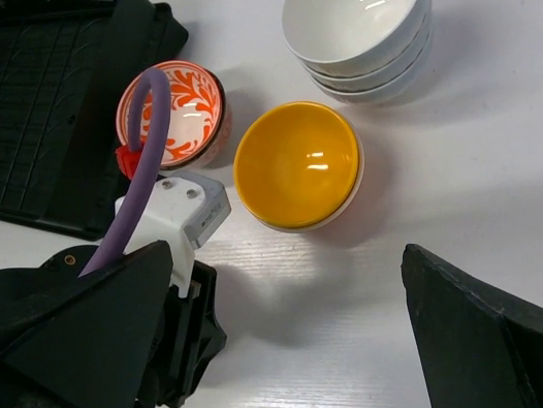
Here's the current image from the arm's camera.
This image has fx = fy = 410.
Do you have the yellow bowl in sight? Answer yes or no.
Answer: yes
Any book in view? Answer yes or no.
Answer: no
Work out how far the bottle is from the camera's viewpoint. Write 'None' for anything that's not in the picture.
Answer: None
